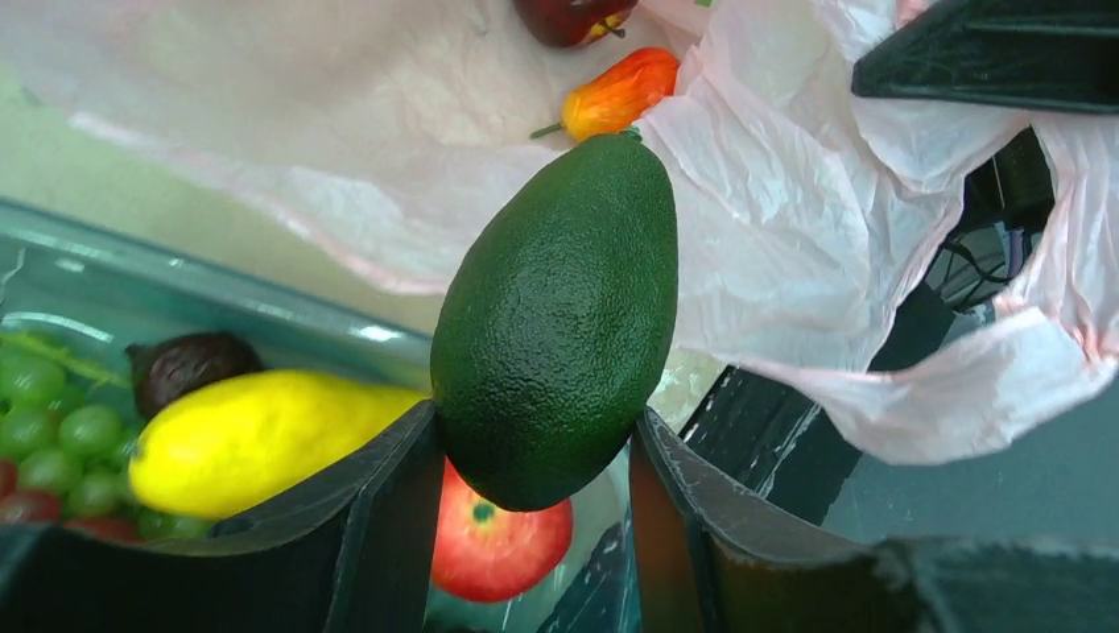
A vertical partition drawn in the image halfway between the yellow fruit at (x=265, y=435) and the avocado splits the picture in two. Which part holds the avocado: left or right?
1. left
2. right
Answer:
2
If the photo were cut vertically halfway between the avocado and the yellow fruit at (x=265, y=435), would the avocado be on the left or right piece?
1. left
2. right
Answer:
2
Suppose the yellow fruit at (x=265, y=435) were placed in the avocado's spot. Would it appear larger in the camera image than it does now?
1. yes
2. no
Answer:
1
